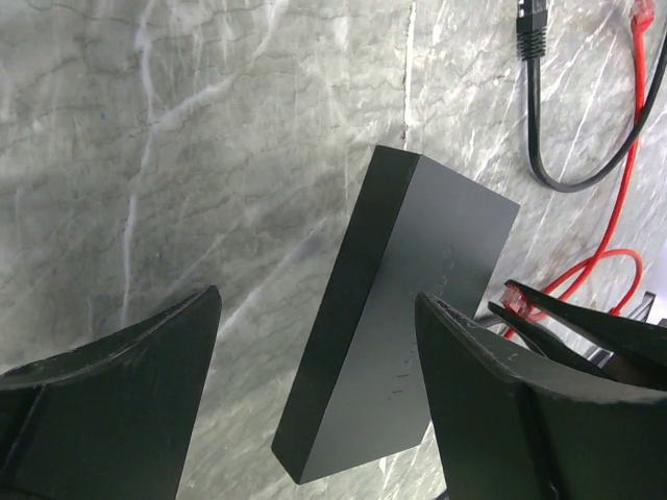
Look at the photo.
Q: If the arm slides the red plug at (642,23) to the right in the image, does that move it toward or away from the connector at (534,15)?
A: Away from
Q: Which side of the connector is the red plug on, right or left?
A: Right
